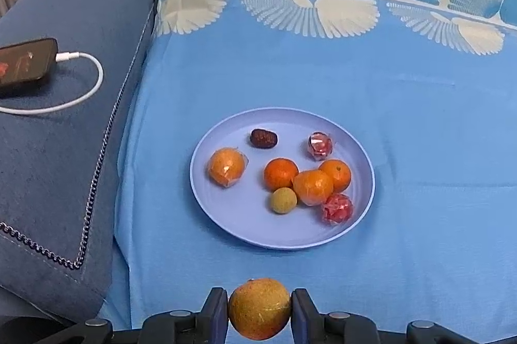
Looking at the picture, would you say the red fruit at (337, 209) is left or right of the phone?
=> right
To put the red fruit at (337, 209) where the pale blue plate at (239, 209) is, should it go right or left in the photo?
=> left
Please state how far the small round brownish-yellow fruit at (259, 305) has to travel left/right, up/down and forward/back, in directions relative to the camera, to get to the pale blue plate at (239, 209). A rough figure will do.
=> left: 2 centimeters, up: 3 centimeters and forward: 27 centimeters
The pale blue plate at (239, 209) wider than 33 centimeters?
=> nope
